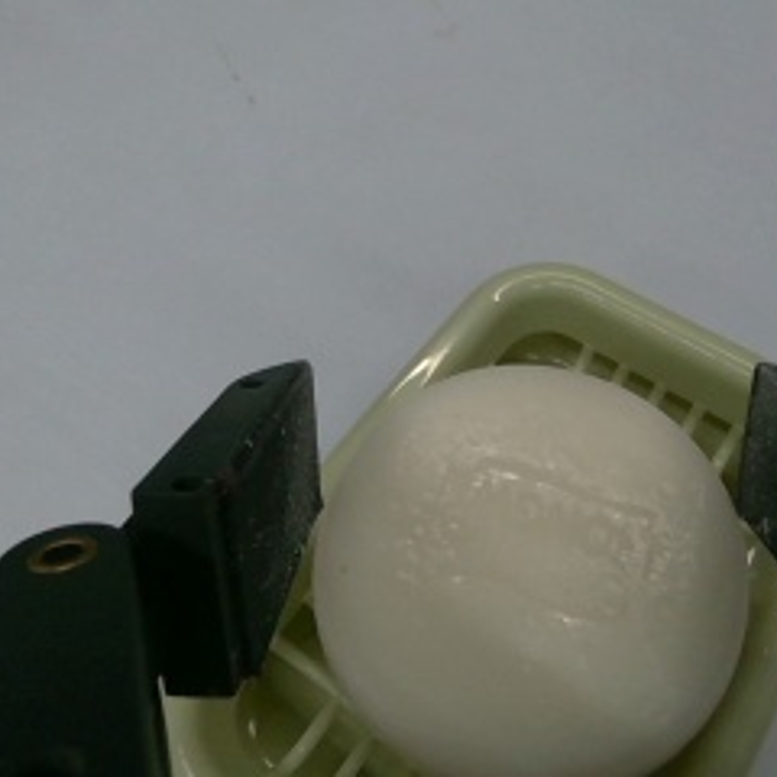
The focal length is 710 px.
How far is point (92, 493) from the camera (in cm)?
16.7
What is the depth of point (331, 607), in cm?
10.3
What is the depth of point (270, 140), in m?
0.222
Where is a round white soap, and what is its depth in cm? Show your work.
Pixel: (532, 587)
Opposite edges: (315, 571), (746, 571)
Apparent size = 746 - 315 = 431 px
True size ~ 6.3 cm
Depth = focal length * true size / apparent size = 710 * 6.3 / 431 = 10.4 cm
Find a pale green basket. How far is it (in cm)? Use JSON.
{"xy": [545, 315], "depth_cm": 15.3}
